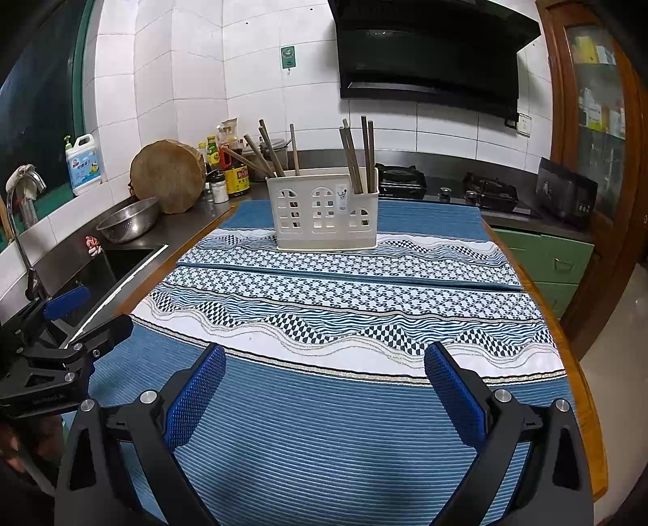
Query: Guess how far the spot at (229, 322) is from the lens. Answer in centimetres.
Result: Maybe 32.5 cm.
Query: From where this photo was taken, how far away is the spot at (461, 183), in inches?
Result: Estimated at 39.3 in.
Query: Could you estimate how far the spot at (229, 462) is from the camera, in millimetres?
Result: Approximately 170 mm.
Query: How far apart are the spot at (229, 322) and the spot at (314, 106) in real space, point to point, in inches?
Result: About 44.9 in apart.
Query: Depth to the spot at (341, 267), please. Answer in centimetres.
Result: Approximately 41.2 cm.
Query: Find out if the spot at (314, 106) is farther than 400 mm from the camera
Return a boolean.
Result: true
